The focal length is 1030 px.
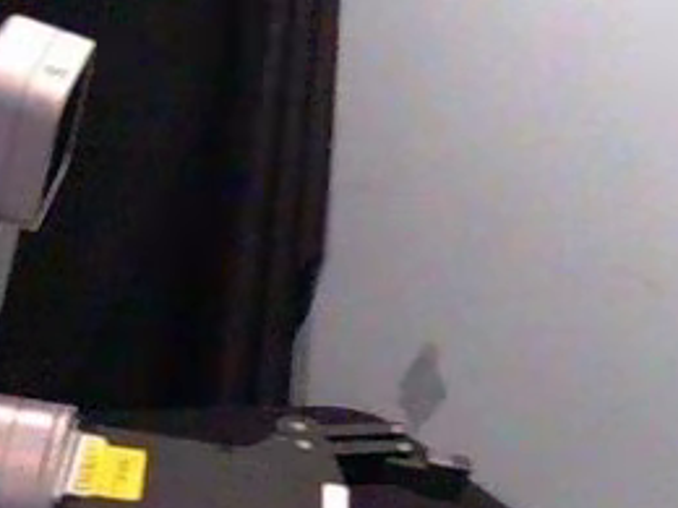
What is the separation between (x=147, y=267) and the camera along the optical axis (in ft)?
3.200

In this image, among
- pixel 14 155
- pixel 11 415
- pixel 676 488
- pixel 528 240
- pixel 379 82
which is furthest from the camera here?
pixel 379 82

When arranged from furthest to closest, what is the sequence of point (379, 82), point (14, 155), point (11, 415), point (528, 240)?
point (379, 82)
point (528, 240)
point (11, 415)
point (14, 155)

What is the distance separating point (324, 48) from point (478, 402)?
0.380 metres

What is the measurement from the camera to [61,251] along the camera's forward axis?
3.071 feet

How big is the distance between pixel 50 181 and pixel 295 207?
70.5cm

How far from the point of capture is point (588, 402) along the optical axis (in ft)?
2.152

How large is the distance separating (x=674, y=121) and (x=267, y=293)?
0.478 metres

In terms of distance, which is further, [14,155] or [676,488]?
[676,488]

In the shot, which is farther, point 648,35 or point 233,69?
point 233,69

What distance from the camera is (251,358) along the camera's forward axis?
0.999 m

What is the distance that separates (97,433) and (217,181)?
0.645 m

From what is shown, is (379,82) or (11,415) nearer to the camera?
(11,415)

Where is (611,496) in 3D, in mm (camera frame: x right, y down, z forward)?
(170, 151, 631)

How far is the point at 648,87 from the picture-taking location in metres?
0.627

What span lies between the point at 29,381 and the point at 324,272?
296mm

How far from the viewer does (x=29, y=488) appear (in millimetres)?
321

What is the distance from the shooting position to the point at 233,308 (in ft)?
3.218

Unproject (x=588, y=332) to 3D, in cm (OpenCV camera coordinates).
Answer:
(15.8, 5.1, 66.0)

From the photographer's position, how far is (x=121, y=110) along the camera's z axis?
0.941 metres

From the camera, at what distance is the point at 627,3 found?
0.647 metres

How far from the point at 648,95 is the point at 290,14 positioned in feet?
1.370

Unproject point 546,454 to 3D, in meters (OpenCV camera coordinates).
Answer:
(0.140, 0.136, 0.690)
